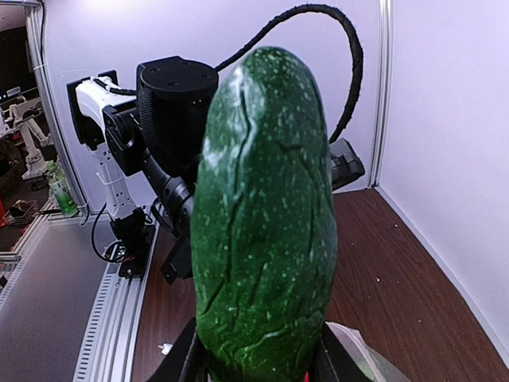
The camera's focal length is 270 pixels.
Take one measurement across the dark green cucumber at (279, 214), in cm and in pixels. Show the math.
Physical span ≈ 3.4 cm
Opposite edges: (193, 214), (333, 214)
Span in the image = 333 - 193 = 140 px
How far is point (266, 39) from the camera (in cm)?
63.3
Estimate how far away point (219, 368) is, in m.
0.07
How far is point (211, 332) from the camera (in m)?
0.07
